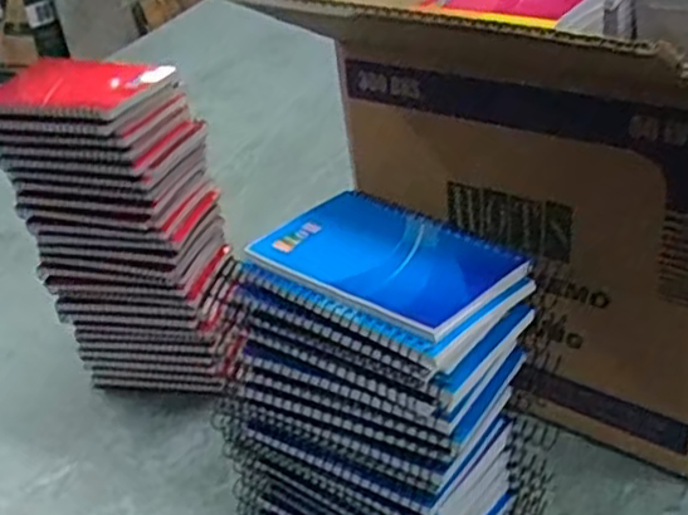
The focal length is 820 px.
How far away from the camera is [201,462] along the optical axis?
0.663 metres

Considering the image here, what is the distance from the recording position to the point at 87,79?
656mm

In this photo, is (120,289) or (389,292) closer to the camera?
(389,292)

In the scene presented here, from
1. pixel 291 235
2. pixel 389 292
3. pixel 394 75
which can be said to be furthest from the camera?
pixel 394 75

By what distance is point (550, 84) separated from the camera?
0.498 m

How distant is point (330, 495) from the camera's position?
1.542 feet

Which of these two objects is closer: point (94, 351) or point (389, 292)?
point (389, 292)

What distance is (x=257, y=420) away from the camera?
47.4 centimetres

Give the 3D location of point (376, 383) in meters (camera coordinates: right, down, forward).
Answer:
(0.016, 0.062, 0.402)

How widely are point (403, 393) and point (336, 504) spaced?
0.114 metres

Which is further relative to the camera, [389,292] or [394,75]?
[394,75]

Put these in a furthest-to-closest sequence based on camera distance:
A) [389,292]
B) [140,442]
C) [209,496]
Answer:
1. [140,442]
2. [209,496]
3. [389,292]

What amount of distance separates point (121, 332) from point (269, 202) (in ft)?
1.504

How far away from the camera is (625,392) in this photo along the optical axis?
1.931ft

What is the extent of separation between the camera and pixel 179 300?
2.208 feet

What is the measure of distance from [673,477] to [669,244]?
7.77 inches

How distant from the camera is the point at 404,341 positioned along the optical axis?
0.374 metres

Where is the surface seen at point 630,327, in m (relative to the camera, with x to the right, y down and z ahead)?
(0.198, 0.048, 0.558)

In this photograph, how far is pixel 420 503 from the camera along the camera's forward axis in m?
0.422

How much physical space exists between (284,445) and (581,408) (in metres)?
0.257

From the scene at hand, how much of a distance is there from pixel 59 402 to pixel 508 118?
480 millimetres

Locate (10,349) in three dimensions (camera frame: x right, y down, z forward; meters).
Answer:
(-0.334, 0.093, 0.838)

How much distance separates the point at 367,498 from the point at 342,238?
0.469 ft
